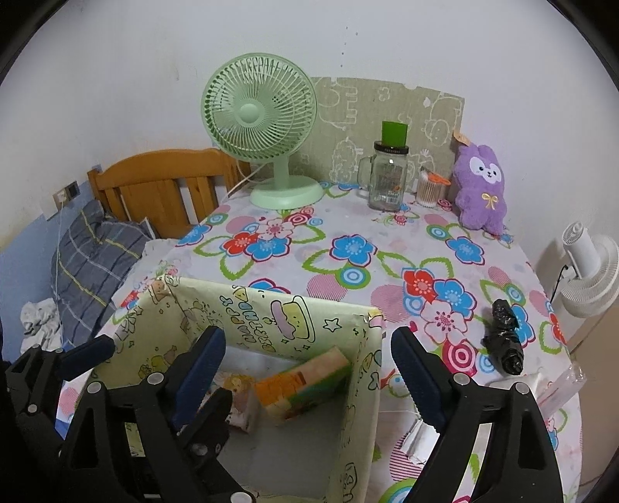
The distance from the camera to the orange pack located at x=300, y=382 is 15.5 cm.
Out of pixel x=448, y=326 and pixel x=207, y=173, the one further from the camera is pixel x=207, y=173.
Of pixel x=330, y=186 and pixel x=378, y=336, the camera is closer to pixel x=378, y=336.
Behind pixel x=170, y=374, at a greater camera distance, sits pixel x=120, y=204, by 77.9 cm.
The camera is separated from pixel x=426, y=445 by 14.0 cm.
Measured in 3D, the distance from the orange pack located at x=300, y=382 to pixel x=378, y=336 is 6.3 cm.
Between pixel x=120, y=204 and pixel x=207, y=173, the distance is 62.1 cm.
